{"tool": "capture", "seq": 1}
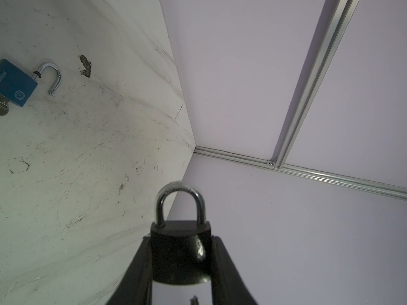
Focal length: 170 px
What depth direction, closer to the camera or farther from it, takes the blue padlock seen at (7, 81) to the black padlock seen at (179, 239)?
closer

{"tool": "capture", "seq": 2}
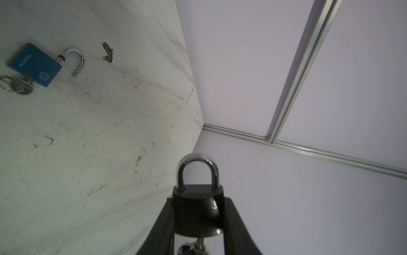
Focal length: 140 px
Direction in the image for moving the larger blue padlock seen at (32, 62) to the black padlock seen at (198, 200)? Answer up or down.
down

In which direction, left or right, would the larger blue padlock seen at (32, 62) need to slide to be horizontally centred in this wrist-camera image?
right

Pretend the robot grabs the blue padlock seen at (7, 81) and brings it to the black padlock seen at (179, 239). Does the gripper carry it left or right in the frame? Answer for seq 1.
right

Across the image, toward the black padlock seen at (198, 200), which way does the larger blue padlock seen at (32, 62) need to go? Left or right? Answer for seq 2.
right

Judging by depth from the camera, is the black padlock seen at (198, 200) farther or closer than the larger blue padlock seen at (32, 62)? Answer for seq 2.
closer

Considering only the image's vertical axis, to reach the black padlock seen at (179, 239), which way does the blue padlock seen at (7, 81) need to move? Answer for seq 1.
down

